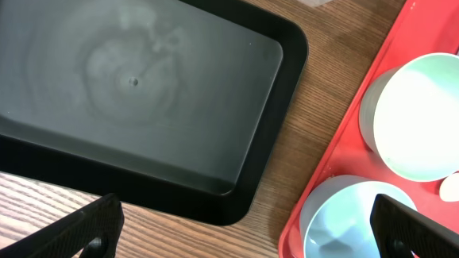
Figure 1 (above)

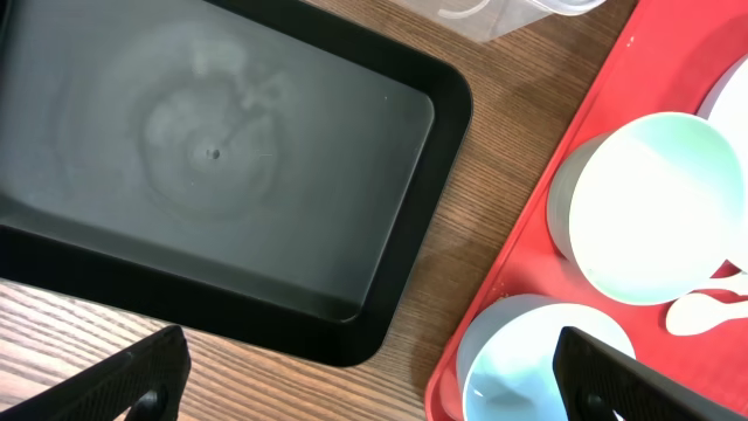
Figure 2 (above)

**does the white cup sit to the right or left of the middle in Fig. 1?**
right

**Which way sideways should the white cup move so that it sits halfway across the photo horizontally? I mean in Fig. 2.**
left

